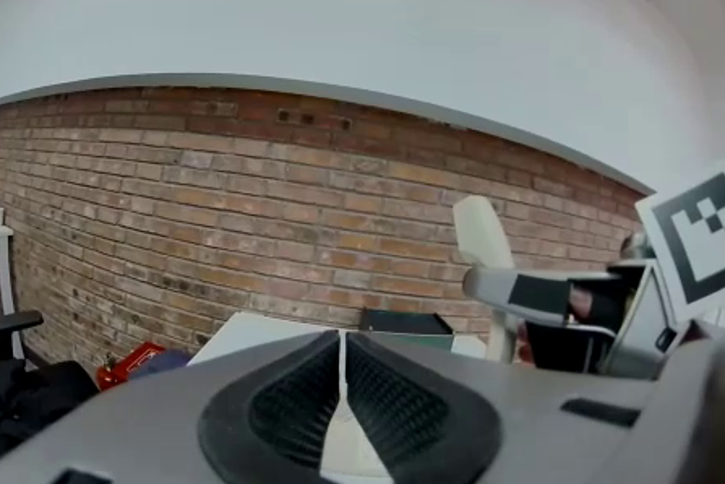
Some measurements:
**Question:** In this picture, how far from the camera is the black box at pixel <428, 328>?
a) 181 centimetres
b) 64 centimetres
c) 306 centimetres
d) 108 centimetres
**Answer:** b

